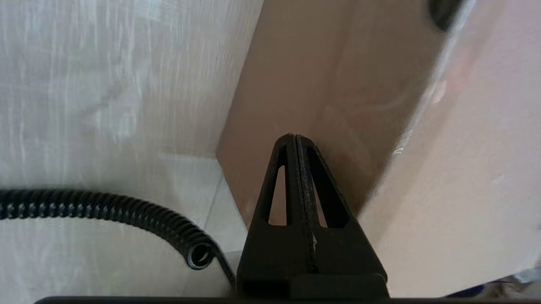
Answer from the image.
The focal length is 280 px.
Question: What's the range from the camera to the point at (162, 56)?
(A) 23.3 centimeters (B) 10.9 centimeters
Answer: A

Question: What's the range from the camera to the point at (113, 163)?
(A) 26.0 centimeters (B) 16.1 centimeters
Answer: A

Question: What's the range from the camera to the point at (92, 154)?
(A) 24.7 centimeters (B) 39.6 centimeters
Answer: A

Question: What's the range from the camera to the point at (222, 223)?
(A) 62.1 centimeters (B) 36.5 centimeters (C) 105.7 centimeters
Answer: B

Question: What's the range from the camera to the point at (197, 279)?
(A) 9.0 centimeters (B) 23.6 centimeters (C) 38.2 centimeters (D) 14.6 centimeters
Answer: C

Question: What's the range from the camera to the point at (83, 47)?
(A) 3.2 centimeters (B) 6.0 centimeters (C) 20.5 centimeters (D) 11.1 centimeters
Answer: C

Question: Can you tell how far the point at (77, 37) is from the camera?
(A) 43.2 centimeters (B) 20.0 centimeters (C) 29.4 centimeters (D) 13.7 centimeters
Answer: B

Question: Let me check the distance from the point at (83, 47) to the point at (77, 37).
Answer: 0.7 centimeters

